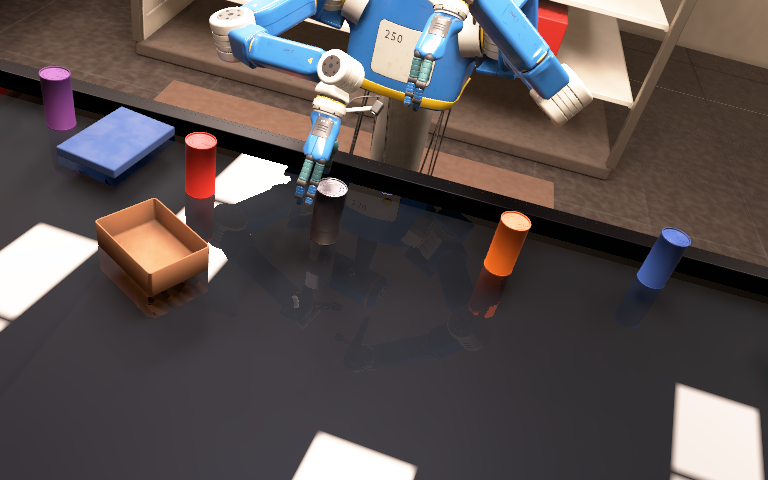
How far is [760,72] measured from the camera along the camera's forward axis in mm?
5435

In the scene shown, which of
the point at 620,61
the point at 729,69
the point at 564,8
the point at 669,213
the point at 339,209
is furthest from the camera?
the point at 729,69

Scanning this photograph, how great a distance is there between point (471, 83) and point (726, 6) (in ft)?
8.570

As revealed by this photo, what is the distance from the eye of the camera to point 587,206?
3.474 m

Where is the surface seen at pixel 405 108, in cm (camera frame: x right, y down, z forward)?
(6.3, -38.2, 197.8)

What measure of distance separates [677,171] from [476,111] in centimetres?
122.3

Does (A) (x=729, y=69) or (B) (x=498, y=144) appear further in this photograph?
(A) (x=729, y=69)

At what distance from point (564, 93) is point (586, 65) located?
256.1cm

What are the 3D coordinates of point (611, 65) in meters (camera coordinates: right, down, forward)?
(1.254, -0.962, 3.751)

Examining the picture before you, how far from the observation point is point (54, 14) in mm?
3978

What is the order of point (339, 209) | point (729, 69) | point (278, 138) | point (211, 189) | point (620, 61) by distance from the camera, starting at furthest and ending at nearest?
point (729, 69), point (620, 61), point (278, 138), point (211, 189), point (339, 209)

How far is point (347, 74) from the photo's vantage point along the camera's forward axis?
1.271 meters

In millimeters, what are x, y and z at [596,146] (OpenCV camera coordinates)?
(1184, -521, 3790)

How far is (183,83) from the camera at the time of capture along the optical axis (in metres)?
3.647

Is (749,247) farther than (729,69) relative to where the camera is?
No

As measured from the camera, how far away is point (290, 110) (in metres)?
3.650

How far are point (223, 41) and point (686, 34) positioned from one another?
5.066 metres

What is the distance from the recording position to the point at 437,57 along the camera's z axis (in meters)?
1.199

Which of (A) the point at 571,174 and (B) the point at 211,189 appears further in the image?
(A) the point at 571,174

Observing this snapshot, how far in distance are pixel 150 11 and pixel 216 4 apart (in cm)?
65.3

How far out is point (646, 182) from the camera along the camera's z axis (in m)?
3.771

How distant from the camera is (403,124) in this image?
2.012m

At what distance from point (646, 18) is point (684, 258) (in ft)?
6.527
